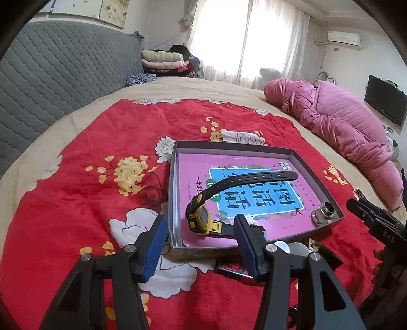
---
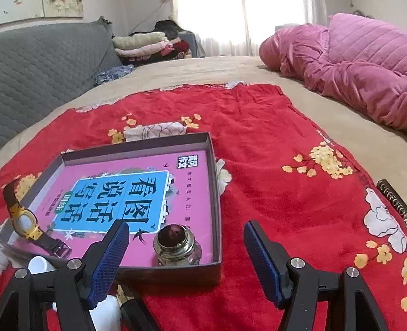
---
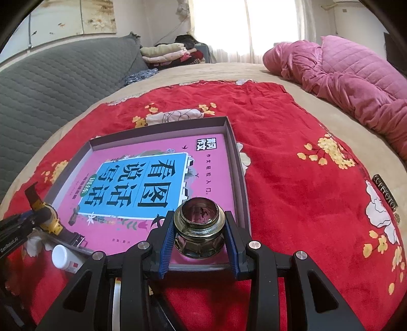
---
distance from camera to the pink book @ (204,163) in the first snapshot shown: 12.2 in
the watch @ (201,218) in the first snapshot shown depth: 6.9 in
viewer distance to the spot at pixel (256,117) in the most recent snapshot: 11.8 in
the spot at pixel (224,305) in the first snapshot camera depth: 4.9 in
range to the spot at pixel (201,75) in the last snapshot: 31.5 in
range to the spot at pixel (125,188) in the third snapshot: 7.7 in
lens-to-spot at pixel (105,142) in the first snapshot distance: 12.5 in
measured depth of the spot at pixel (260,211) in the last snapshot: 5.8 in
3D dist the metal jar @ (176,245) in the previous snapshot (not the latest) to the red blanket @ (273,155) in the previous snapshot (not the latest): 8.9 in
